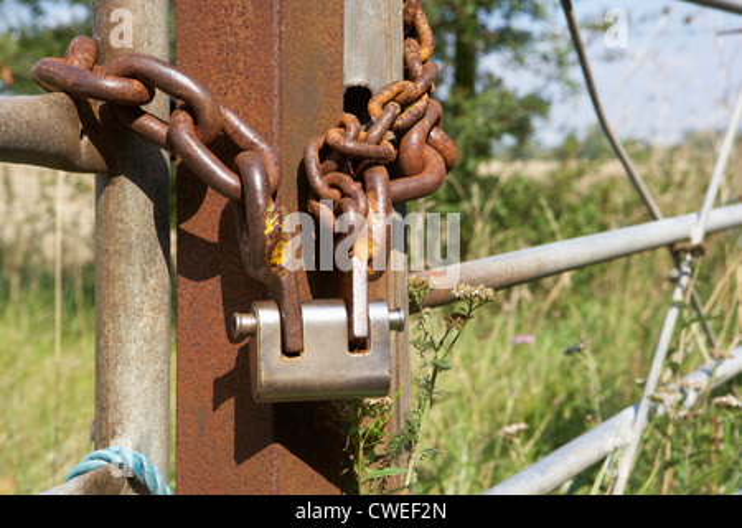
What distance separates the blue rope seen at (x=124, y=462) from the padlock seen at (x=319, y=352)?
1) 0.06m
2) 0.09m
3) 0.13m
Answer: 3)
